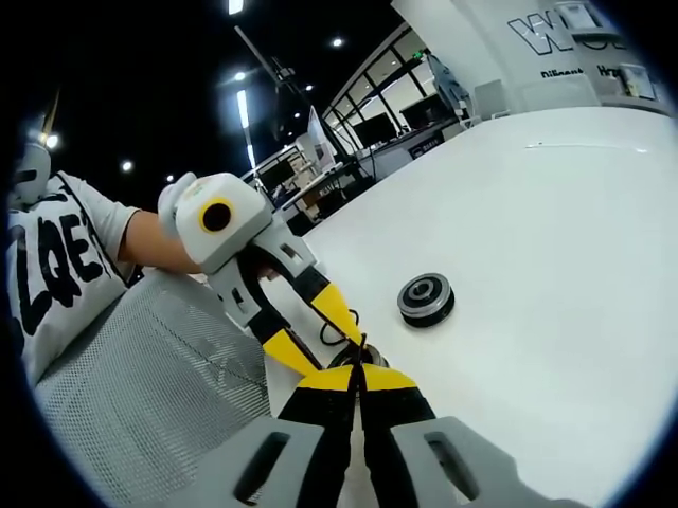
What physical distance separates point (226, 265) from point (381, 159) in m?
2.344

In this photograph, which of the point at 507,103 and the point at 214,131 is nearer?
the point at 507,103

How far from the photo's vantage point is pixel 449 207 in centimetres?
28.8

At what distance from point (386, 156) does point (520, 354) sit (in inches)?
92.65

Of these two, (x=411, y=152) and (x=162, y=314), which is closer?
(x=162, y=314)

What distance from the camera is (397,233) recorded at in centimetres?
31.5

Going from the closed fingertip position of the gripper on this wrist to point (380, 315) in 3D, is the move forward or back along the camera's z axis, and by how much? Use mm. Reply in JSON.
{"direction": "forward", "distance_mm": 68}

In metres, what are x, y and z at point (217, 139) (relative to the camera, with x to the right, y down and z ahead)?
(-2.303, -2.113, 3.006)

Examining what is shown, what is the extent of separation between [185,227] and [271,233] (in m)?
0.075

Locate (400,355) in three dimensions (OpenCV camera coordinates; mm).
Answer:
(36, 67, 146)

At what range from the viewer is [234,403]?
16.2cm

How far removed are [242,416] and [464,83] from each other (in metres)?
2.605

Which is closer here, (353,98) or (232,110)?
(232,110)

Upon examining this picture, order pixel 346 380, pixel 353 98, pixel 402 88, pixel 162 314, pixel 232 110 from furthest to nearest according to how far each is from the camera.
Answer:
pixel 353 98 > pixel 402 88 > pixel 232 110 > pixel 162 314 > pixel 346 380

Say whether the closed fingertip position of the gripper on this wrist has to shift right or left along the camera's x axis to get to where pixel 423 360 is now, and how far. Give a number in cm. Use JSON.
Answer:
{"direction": "right", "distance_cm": 4.4}

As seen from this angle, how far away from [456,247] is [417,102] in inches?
123.29

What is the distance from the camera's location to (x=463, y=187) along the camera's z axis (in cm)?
31.7

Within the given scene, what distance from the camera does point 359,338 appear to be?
14.4 cm

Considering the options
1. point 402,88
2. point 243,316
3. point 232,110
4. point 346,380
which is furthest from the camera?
point 402,88

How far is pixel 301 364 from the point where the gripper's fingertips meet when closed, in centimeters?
3.8

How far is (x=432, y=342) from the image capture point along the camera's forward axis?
139mm

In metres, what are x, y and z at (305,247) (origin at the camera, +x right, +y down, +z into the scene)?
(-0.035, -0.010, 0.175)

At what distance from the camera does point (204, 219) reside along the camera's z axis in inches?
5.47

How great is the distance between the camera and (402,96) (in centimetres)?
300.4

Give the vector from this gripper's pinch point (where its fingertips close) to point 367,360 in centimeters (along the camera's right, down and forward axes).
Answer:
(0.8, 0.5, 1.2)

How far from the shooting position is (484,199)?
0.250 meters

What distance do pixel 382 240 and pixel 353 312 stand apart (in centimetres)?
13.8
